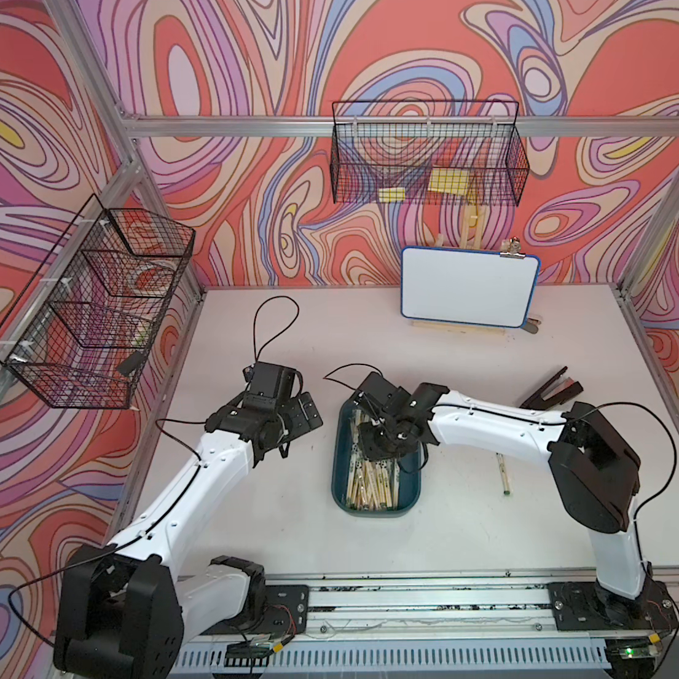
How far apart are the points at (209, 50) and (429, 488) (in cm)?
92.5
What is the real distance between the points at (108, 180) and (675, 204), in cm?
122.9
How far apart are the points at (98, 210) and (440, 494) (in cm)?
83.6
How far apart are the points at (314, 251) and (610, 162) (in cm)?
73.0
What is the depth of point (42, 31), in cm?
72.9
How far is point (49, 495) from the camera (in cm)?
74.1
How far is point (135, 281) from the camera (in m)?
0.88
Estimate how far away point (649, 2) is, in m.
0.77
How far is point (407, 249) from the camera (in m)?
0.98
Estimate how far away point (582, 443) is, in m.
0.56
